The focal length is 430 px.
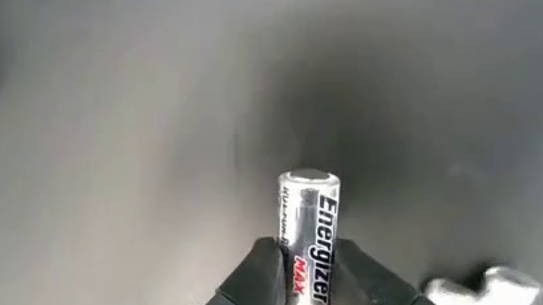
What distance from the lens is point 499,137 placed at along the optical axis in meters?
0.112

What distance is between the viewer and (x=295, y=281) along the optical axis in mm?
90

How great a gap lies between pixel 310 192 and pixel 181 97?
4.9 centimetres

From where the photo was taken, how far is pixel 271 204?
0.120 meters

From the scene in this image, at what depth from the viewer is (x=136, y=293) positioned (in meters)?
0.129

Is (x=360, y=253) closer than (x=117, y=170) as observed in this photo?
Yes

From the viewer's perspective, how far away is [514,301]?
0.374ft

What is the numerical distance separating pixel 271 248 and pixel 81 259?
0.225 ft

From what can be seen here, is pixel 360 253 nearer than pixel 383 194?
Yes

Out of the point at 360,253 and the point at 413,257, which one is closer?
the point at 360,253

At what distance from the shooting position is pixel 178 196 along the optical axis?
122 mm

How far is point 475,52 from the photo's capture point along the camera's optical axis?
0.110 m

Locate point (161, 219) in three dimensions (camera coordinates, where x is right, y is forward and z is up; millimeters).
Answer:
(-32, 124, -20)

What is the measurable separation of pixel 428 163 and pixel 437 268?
0.031 metres

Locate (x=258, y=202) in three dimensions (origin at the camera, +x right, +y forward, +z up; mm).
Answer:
(-4, 120, -14)

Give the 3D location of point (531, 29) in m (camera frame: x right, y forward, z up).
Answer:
(0.064, 0.108, 0.030)

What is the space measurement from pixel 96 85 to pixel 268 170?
53mm

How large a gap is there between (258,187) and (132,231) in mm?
40

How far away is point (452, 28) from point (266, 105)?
0.050 m

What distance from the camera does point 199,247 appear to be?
124 millimetres

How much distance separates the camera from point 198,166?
0.120 metres
